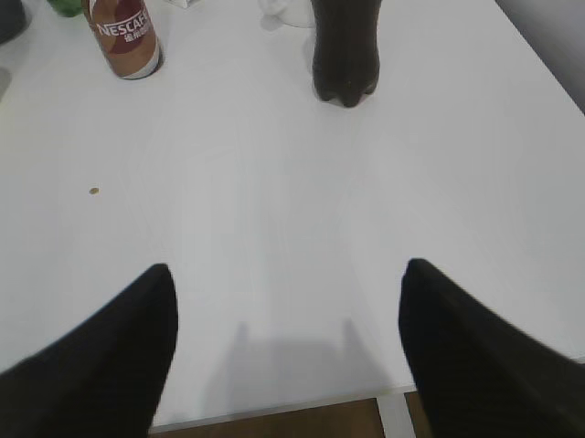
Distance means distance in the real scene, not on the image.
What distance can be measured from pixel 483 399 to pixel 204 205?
0.859 ft

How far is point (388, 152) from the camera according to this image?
13.13 inches

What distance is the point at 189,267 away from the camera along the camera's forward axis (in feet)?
0.94

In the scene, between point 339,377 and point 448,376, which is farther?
point 339,377

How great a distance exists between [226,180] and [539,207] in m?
0.21

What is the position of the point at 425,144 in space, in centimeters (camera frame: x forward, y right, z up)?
(33.6, 9.8, 4.3)

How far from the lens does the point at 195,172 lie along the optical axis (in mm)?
336

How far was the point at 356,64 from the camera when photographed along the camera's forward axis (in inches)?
12.64

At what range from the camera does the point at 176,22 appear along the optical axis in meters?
0.46

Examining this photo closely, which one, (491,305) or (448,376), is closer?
(448,376)

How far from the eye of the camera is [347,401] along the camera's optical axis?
23.6cm

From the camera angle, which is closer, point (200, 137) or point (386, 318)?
point (386, 318)

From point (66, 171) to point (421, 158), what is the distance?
268 mm

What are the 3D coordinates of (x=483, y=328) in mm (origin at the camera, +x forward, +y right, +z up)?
(84, 35, -23)

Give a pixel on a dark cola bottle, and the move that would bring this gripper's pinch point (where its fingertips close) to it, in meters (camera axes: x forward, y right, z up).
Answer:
(345, 50), offset (0.193, 0.037, 0.132)

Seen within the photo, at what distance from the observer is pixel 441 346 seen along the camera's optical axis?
0.305 ft

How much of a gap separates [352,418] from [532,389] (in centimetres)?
19.0

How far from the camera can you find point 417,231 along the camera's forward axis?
0.959ft
